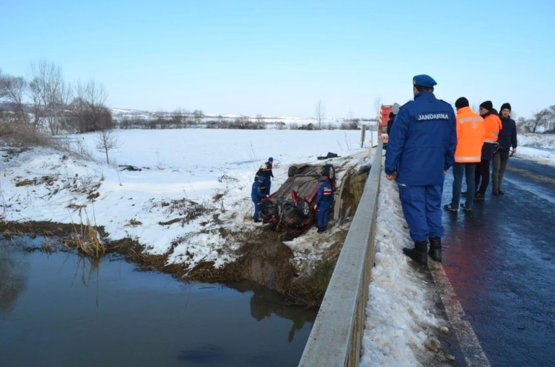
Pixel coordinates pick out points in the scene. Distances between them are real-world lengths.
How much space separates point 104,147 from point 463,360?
85.9ft

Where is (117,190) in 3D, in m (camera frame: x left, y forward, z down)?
(6.92, 15.22, 0.30)

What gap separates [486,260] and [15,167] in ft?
70.9

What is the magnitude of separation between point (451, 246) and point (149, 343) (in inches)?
210

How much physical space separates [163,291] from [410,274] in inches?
252

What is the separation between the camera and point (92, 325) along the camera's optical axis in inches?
277

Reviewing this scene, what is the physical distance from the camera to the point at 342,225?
8.56 meters

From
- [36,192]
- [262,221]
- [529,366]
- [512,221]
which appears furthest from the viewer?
[36,192]

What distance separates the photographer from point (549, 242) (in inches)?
202

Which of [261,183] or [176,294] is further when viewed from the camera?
[261,183]

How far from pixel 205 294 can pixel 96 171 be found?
12.6 metres

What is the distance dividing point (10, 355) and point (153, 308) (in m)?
2.50

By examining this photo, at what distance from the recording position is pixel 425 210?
14.1ft

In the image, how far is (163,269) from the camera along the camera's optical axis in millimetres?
9582

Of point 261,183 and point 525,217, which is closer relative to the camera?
point 525,217

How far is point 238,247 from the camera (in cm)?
955

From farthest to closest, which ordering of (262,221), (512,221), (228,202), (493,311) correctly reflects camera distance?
(228,202), (262,221), (512,221), (493,311)

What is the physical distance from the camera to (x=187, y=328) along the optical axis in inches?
270

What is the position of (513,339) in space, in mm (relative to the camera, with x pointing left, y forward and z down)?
(-1910, 2876, 1261)

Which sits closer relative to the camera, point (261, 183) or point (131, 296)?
point (131, 296)

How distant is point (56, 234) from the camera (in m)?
12.7

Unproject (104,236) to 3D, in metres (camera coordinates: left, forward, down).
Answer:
(5.84, 11.91, 1.81)

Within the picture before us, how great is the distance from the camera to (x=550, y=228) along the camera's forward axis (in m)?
5.77
